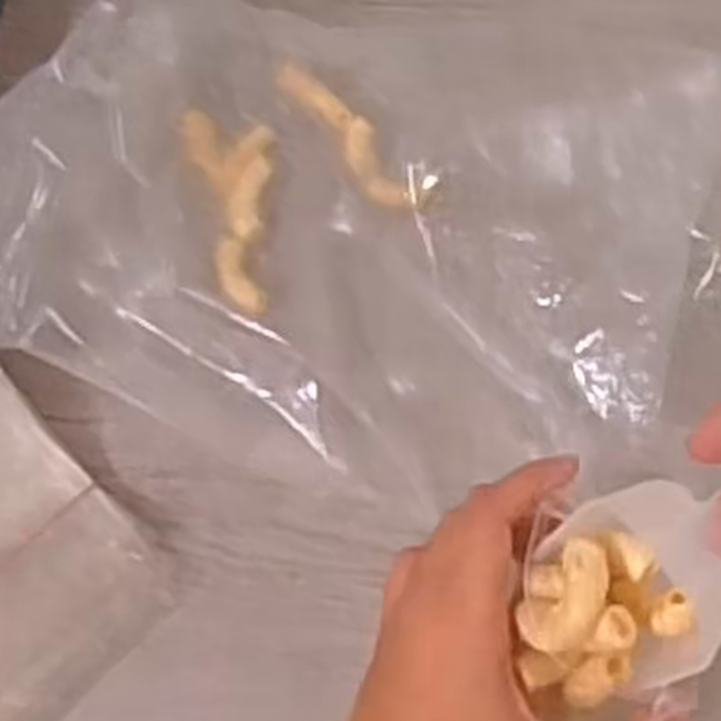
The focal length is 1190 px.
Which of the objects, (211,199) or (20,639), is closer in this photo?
(20,639)

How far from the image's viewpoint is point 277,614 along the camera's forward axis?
0.526 metres

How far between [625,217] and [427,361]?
0.121 metres

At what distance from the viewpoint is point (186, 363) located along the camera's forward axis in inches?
21.45

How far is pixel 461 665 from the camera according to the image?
37.8cm

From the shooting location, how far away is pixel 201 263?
0.583m

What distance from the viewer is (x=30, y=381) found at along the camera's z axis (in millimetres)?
565

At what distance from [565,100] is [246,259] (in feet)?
0.573

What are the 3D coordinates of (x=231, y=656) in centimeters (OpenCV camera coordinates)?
(-5.2, 12.2, 52.7)

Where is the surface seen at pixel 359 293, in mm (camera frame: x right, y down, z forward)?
(0, -32, 572)

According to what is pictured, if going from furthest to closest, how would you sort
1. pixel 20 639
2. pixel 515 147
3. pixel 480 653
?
pixel 515 147, pixel 20 639, pixel 480 653

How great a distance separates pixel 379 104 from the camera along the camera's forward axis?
58.1 cm

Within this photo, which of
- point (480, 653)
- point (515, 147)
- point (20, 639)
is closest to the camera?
point (480, 653)

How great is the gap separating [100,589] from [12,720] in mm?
57

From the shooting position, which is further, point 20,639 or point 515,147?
point 515,147

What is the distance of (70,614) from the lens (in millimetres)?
531

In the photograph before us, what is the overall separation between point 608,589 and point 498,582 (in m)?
0.034

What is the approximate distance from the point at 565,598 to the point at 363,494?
17.8 centimetres

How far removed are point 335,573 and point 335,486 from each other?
36 mm

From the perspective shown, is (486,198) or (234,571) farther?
(486,198)

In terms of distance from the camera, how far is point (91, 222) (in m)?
0.560

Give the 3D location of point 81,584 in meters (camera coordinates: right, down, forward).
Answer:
(-0.116, 0.092, 0.533)

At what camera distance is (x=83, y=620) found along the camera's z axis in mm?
530
